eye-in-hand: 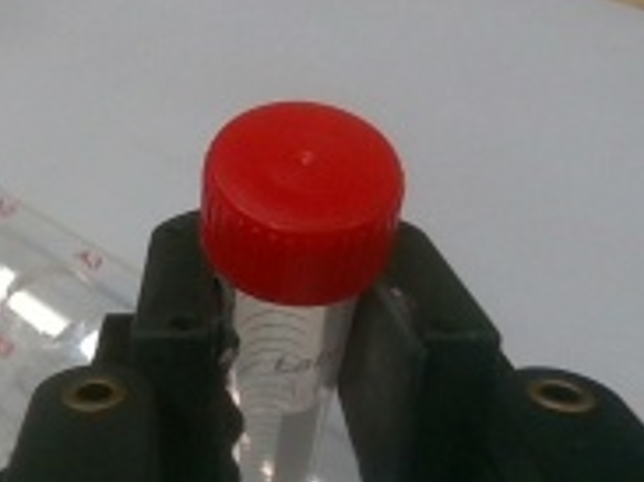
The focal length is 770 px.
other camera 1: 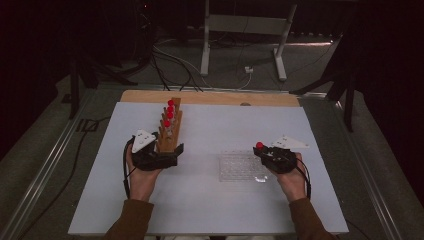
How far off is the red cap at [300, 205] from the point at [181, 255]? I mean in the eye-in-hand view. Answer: 25 mm
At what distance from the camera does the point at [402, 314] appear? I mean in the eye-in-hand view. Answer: 78 mm
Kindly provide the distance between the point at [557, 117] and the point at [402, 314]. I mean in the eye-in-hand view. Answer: 231 mm
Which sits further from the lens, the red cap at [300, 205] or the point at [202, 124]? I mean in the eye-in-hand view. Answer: the point at [202, 124]
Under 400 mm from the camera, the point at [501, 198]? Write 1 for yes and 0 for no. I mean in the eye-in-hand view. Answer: 1
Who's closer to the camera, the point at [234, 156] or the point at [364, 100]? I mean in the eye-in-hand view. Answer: the point at [234, 156]
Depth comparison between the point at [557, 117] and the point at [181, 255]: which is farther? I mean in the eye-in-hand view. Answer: the point at [557, 117]
